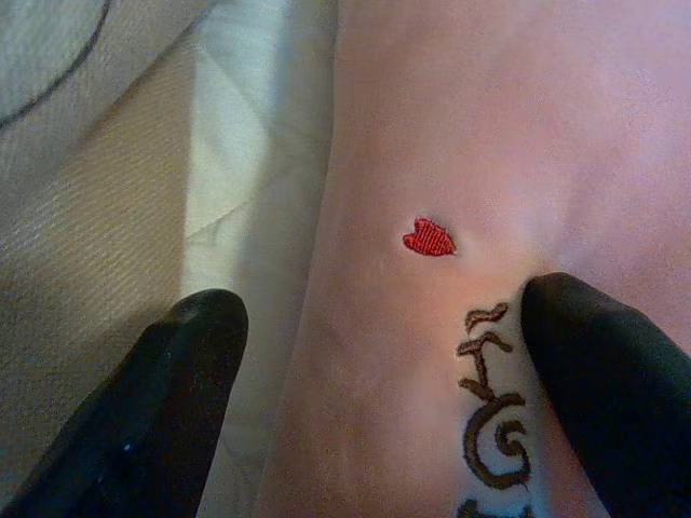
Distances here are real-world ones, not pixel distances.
I want to know how far pixel column 108, row 225 is from pixel column 667, row 125.
131 mm

Give an estimate of the distance between pixel column 298, row 175 and pixel column 212, row 296.
Just about 89 mm.

From the camera's point of view, which is nearer: pixel column 212, row 296 or pixel column 232, row 133?
Looks like pixel column 212, row 296.

From where this photo was taken, how far away is pixel column 298, row 175?
174 mm, roughly.

What's the depth of pixel column 667, row 125 in this frame?
100 mm from the camera.

I'm trying to tell which is farther from the camera, pixel column 108, row 225 or pixel column 198, row 267.
Pixel column 198, row 267 is the more distant one.

How far from the camera would you say pixel column 574, row 135 is?
99 mm.

